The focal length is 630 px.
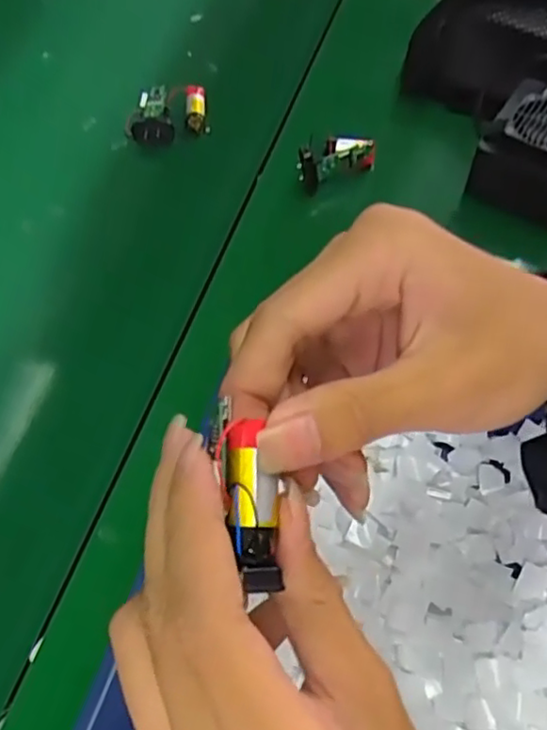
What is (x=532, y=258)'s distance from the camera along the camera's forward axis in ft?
1.62

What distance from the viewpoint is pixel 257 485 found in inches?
6.24

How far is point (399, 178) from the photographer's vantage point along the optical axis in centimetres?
52.3

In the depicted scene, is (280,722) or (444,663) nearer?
(280,722)

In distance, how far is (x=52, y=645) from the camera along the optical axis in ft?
1.19

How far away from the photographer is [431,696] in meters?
0.32

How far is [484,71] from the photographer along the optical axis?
0.48 meters

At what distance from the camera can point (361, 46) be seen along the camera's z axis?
0.62 m

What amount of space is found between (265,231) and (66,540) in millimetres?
289

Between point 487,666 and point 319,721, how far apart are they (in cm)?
22.7

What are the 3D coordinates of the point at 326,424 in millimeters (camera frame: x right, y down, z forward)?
(14, 16, 167)

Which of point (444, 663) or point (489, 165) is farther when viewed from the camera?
point (489, 165)

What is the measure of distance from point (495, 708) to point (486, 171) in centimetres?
34.1

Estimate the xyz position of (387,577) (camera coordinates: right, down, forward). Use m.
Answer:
(0.064, 0.120, 0.346)

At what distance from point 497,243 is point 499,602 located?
0.28 metres

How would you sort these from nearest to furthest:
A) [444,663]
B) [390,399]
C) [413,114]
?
[390,399], [444,663], [413,114]

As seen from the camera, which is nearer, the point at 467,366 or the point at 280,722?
the point at 280,722

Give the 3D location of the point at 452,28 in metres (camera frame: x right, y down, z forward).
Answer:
(0.129, -0.242, 0.482)

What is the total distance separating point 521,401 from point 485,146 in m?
0.30

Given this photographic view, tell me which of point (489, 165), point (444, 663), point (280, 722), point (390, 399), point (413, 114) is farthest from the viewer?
point (413, 114)

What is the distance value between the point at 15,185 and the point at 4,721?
44.8 centimetres

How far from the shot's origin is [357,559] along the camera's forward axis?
349mm

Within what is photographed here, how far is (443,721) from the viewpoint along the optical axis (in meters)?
0.31
